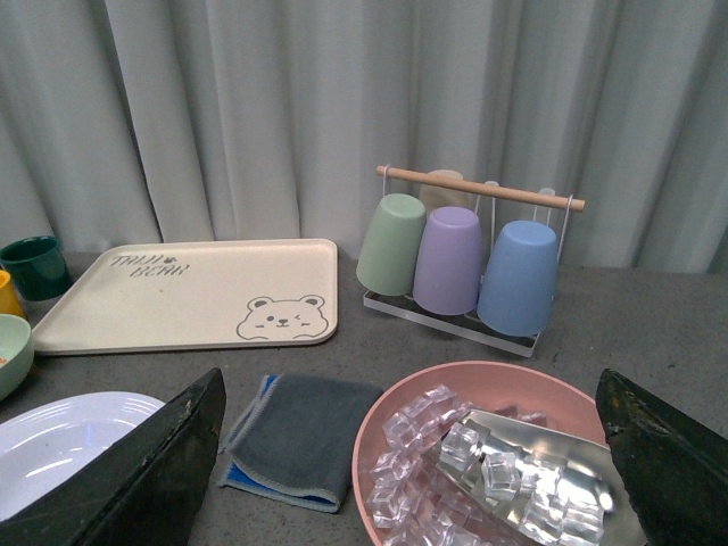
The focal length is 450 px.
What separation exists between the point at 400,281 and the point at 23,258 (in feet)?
1.811

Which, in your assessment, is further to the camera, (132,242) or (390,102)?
(132,242)

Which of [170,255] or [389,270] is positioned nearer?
[389,270]

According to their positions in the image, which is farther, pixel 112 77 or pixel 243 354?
pixel 112 77

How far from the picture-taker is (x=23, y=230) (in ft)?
2.443

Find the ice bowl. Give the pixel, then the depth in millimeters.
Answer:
(501, 372), 377 millimeters

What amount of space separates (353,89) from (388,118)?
6.4cm

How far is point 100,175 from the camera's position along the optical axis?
0.689 metres

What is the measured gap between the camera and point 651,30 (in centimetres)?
58.2

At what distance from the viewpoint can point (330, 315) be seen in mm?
602

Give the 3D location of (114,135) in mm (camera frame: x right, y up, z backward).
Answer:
(-365, 208, -654)

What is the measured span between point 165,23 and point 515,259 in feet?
1.734

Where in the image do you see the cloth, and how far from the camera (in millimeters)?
[303, 438], 418 millimeters

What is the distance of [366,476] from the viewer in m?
0.318

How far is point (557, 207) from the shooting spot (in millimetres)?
496

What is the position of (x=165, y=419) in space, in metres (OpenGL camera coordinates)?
(-0.035, -0.025, -0.080)

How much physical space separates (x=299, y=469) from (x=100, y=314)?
389 mm

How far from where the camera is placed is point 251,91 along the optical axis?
0.616 meters

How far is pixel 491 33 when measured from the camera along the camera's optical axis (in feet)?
1.872
